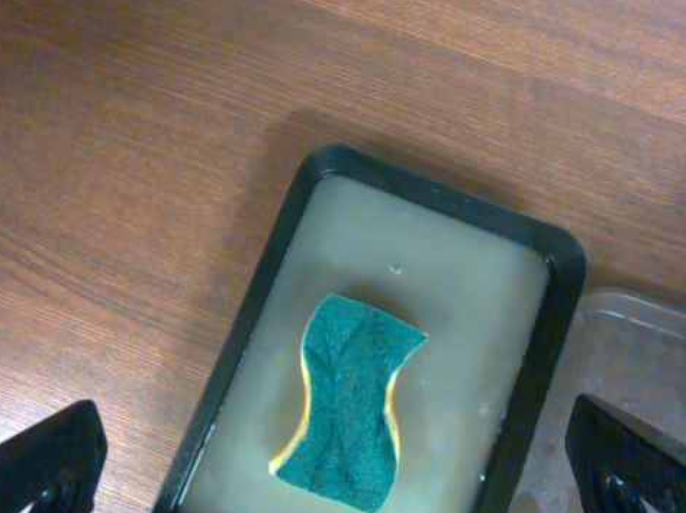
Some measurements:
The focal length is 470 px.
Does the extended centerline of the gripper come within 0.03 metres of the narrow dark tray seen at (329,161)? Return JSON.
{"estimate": true}

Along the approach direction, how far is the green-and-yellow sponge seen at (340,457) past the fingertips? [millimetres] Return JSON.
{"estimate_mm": 124}

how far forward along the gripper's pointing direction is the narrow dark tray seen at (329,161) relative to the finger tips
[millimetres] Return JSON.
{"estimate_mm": 243}

